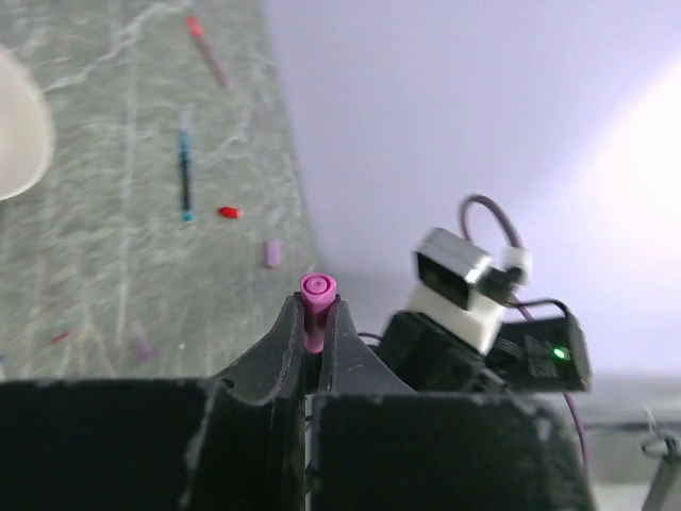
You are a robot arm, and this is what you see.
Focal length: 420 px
Find the depth of the pink pen cap near [317, 307]. Report lengths in cm. Round it.
13

From where this photo was taken, how far away is the red cap near [229, 212]? Report lengths in cm. Round it.
57

does the lilac cap near [273, 252] sit further than 30 centimeters away from the lens
Answer yes or no.
Yes.

In this picture, how far from the camera is the spot at [155, 48]? Report lengths in cm. Round it.
50

How far does the blue pen near [185, 170] lie from the point of view of this shot? Report lengths in cm. Round it.
50

Tell me how far it is between the red cap near [229, 212] and the lilac cap near [273, 252]. Report lengths in cm. Round it.
11

What margin of depth does the spot at [327, 115] have over the spot at [451, 252]? Report lengths in cm. Round it.
59

